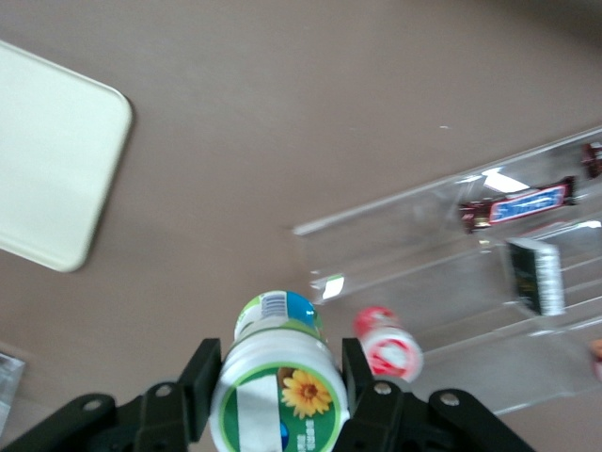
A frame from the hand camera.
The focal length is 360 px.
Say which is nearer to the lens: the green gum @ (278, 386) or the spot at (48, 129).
green gum @ (278, 386)

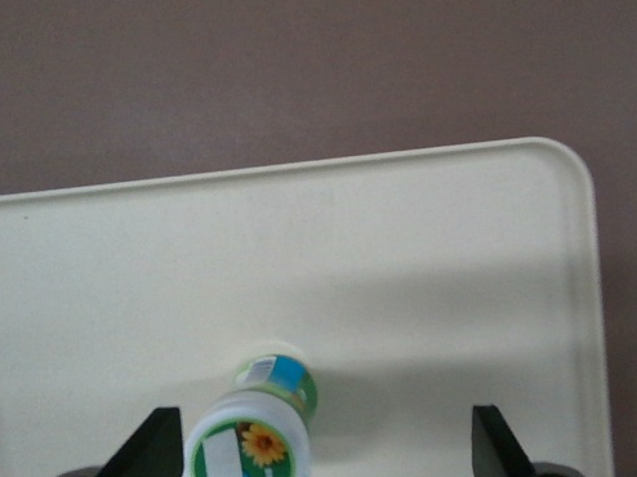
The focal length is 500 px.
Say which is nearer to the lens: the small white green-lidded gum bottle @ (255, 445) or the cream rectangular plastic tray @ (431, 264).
small white green-lidded gum bottle

